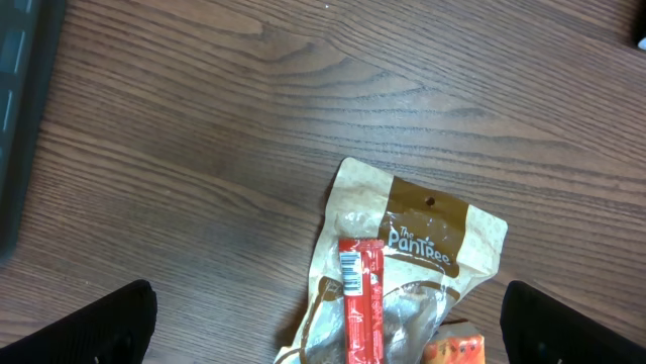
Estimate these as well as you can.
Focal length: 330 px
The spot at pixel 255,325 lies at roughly 28.3 centimeters from the camera.
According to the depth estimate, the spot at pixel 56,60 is 24.0 centimeters from the camera.
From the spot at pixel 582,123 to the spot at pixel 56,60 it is 41.8 centimeters.
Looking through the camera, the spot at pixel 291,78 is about 25.2 centimeters away.
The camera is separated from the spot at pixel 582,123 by 27.1 centimeters.
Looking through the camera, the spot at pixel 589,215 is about 28.5 centimeters away.
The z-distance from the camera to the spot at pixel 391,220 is 25.2 centimeters.
